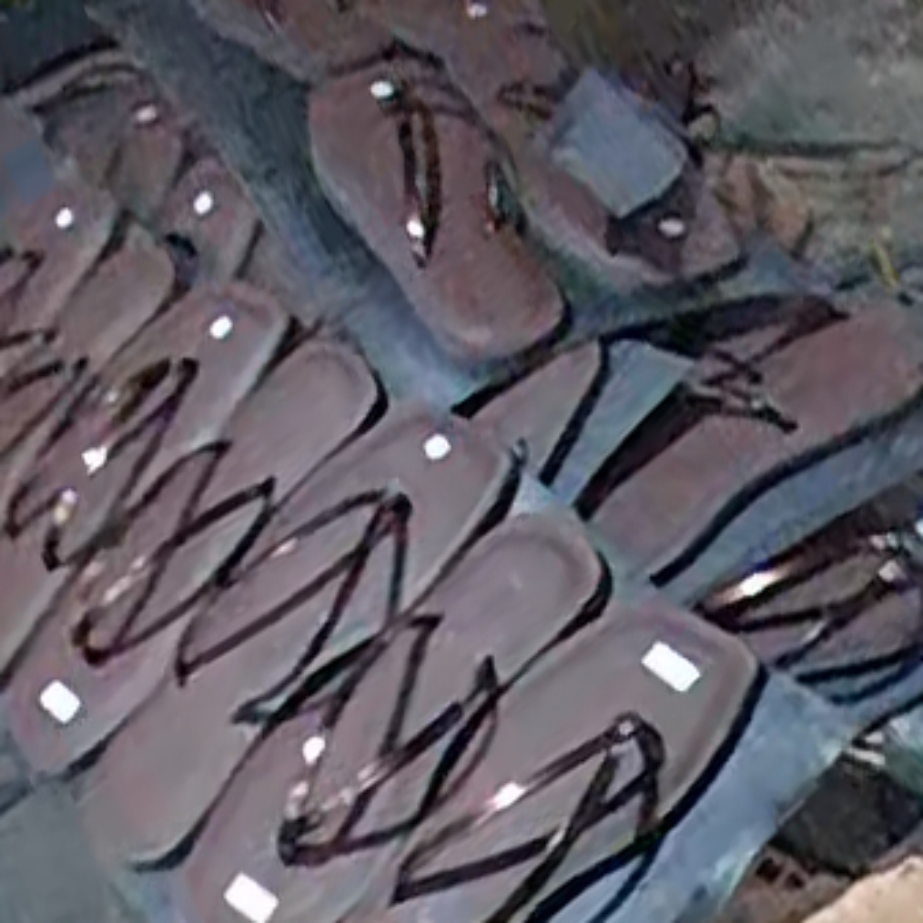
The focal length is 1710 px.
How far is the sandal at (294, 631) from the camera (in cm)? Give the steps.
Endpoints: (489, 426), (93, 841)
Actual span ≈ 27.3 cm
Apparent span = √((489 − 93)² + (841 − 426)²) = 574 px
Depth = focal length × actual span ÷ apparent span = 1710 × 27.3 ÷ 574 = 81.3 cm
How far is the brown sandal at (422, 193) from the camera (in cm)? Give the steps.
Endpoints: (342, 74), (539, 343)
Actual span ≈ 18.3 cm
Apparent span = √((539 − 342)² + (343 − 74)²) = 333 px
Depth = focal length × actual span ÷ apparent span = 1710 × 18.3 ÷ 333 = 94.0 cm
